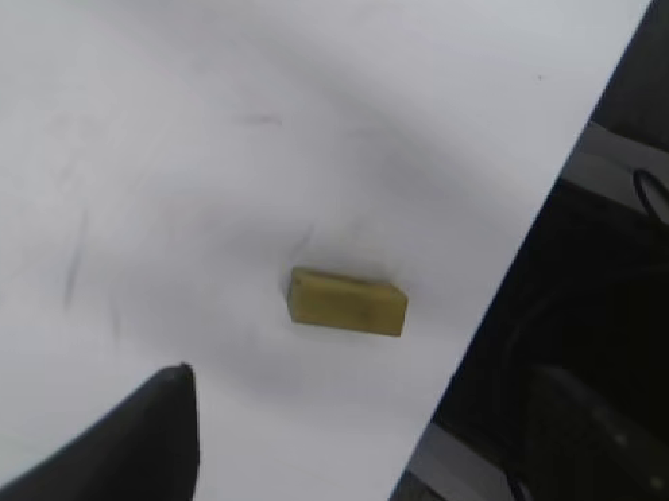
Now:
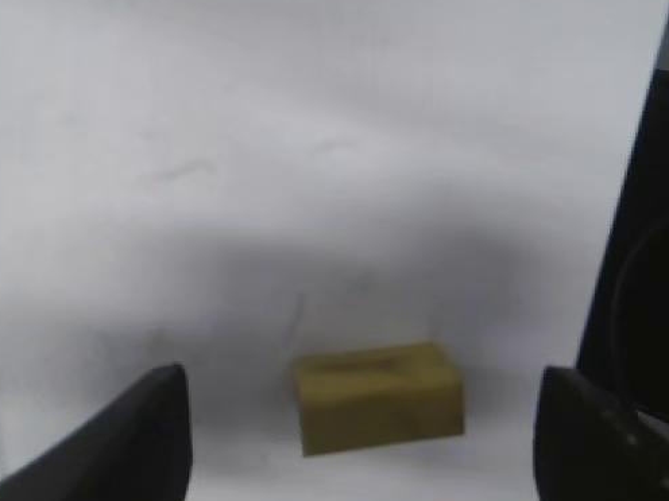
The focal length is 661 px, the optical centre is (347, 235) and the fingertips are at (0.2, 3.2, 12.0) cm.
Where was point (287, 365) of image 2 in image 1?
[289, 269]
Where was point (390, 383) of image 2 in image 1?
[361, 290]
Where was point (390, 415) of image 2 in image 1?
[356, 308]
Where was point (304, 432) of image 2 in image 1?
[297, 305]
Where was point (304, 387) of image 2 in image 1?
[303, 279]
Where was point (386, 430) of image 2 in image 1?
[351, 317]
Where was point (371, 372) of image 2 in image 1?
[349, 283]
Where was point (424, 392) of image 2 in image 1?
[382, 301]
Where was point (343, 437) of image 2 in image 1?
[322, 314]
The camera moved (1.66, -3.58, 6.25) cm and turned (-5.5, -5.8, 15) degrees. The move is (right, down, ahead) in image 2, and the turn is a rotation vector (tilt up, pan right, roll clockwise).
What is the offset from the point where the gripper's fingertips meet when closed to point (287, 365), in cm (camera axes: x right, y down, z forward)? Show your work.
Same point in image 1: (289, 269)
Lens distortion: small
With the camera's turn undone = (289, 269) rotated by (5.5, 5.8, -15) degrees = (358, 211)
Parallax in y = 211 - 365 = -154 px
Pixels from centre = 211 - 235 = -24 px
Depth = (focal length * move down - pixels from centre * move ahead) / parallax = (661 * (-3.58) - (-24) * 6.25) / (-154) = (-2366.38 - (-150)) / (-154) = -2216.38 / (-154) = 14.4 cm
Right of the camera = (x - centre x) * depth / focal length = (287 - 347) * 14.4 / 661 = -1.3 cm
Down from the camera = (y - centre y) * depth / focal length = (365 - 235) * 14.4 / 661 = 2.8 cm
From the fingertips = (right, down, depth) - fingertips = (-1.3, 2.8, 14.4) - (0.2, 3.2, 12.0) = (-1.5, -0.4, 2.4) cm
Between the fingers? no
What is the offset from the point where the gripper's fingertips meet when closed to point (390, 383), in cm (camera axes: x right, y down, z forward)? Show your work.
Same point in image 1: (361, 290)
Lens distortion: small
With the camera's turn undone = (361, 290) rotated by (5.5, 5.8, -15) degrees = (433, 213)
Parallax in y = 213 - 383 = -170 px
Pixels from centre = 213 - 235 = -22 px
Depth = (focal length * move down - pixels from centre * move ahead) / parallax = (661 * (-3.58) - (-22) * 6.25) / (-170) = (-2366.38 - (-137.5)) / (-170) = -2228.88 / (-170) = 13.1 cm
Right of the camera = (x - centre x) * depth / focal length = (390 - 347) * 13.1 / 661 = 0.9 cm
Down from the camera = (y - centre y) * depth / focal length = (383 - 235) * 13.1 / 661 = 2.9 cm
From the fingertips = (right, down, depth) - fingertips = (0.9, 2.9, 13.1) - (0.2, 3.2, 12.0) = (0.7, -0.3, 1.1) cm
Between the fingers? maybe
